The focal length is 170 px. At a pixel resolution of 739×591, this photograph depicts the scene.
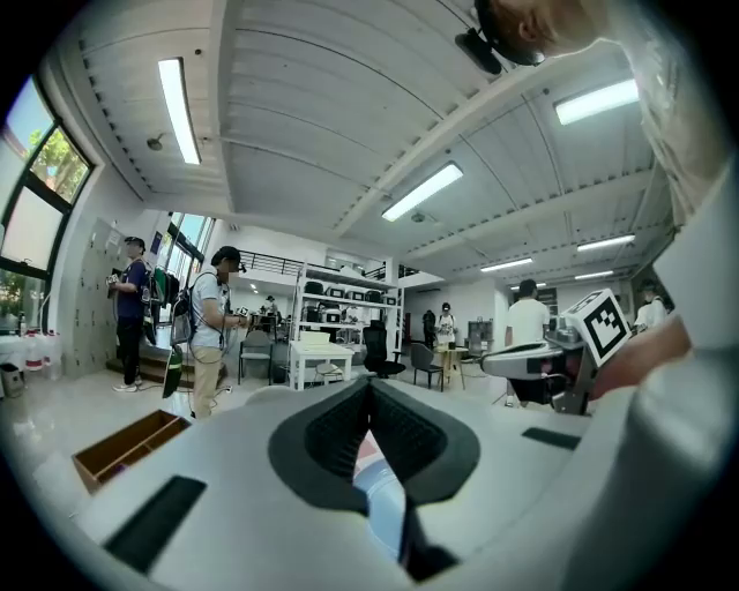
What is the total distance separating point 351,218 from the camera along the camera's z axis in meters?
2.755

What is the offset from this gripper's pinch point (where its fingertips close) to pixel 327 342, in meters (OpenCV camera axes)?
(-0.558, 0.590, 2.159)

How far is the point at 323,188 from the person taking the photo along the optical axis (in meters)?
2.246

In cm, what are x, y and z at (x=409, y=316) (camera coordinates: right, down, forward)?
(149.5, 81.1, 620.7)

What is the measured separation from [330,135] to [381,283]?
256.1 cm

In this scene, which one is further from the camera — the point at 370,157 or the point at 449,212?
the point at 449,212

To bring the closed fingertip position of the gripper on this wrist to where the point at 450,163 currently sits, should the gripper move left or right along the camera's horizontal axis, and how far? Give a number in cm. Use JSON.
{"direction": "right", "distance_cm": 76.3}

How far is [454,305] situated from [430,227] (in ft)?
11.659

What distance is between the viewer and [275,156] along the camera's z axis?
63.79 inches

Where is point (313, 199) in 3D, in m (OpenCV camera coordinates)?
(-0.863, -1.513, 2.485)

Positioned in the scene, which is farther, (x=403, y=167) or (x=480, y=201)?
(x=480, y=201)

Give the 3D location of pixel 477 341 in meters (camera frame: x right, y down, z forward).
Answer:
(3.670, 1.566, 5.198)

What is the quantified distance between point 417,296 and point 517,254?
3.405 metres

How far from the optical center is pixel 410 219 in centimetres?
291.4

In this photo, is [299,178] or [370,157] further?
[299,178]

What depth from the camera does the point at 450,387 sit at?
2.773m

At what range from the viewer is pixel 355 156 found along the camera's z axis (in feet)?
5.521

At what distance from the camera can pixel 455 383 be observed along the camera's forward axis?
2932mm

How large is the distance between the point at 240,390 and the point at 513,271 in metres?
7.256

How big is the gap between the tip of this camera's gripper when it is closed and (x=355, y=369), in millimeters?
3252

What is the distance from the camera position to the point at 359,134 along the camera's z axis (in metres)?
1.398

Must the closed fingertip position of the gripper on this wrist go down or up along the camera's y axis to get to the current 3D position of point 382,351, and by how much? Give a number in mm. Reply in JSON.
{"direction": "down", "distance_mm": 901}

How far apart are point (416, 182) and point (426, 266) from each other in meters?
2.981

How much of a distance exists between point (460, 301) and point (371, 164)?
5.225 metres

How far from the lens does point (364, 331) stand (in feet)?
9.005

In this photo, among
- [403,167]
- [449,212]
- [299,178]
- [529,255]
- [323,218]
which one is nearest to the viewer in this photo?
[403,167]

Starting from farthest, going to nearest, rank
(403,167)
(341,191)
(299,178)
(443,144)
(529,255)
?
1. (529,255)
2. (341,191)
3. (299,178)
4. (403,167)
5. (443,144)
